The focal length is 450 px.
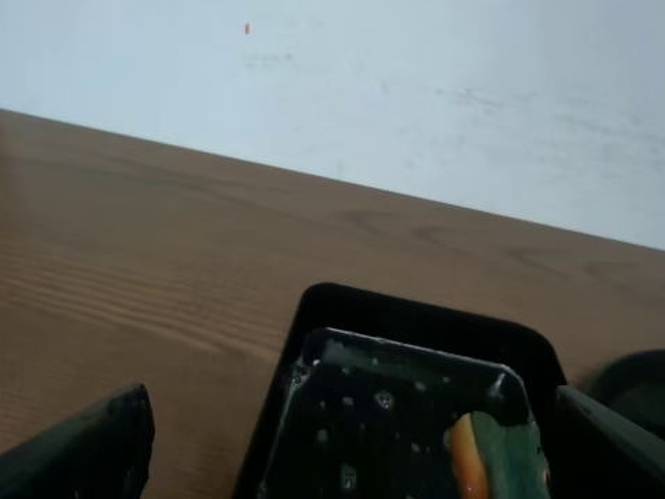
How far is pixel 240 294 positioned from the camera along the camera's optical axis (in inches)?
14.86

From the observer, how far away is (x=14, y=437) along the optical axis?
0.247 metres

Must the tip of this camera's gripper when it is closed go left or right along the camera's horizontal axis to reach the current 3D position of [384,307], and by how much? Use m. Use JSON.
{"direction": "right", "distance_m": 0.037}

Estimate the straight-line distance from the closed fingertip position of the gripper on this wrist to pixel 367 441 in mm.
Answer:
197

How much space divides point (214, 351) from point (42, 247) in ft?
0.627

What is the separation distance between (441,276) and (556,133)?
245 millimetres

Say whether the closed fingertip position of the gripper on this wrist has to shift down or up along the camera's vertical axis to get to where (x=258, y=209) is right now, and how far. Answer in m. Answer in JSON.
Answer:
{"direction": "up", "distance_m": 0.078}

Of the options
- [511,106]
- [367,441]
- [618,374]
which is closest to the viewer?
[367,441]

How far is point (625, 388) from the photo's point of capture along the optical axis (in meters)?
0.338

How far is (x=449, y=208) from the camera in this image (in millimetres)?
587

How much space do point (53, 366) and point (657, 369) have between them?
1.464 feet

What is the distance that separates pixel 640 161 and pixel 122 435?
62.7 centimetres

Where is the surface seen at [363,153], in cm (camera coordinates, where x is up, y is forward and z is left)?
(12.3, 57.7, -4.1)

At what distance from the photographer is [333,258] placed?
444 mm

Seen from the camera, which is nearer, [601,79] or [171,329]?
[171,329]

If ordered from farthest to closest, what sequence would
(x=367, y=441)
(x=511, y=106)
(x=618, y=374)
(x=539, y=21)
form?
(x=511, y=106), (x=539, y=21), (x=618, y=374), (x=367, y=441)

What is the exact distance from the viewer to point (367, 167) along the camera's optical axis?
23.09 inches

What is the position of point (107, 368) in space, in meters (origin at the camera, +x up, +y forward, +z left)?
(-0.077, 0.295, 0.145)

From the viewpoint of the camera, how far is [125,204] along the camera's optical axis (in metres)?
0.470

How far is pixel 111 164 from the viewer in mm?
542

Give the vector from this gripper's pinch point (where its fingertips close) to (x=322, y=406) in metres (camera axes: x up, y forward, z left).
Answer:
(-0.067, 0.194, 0.009)

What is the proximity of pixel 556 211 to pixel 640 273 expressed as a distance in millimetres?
123

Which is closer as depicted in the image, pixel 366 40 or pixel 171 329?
pixel 171 329

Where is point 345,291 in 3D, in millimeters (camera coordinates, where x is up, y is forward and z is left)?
(-32, 341, -10)

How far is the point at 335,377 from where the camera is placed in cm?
31.1

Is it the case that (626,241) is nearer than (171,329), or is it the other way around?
(171,329)

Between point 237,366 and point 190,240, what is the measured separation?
6.55 inches
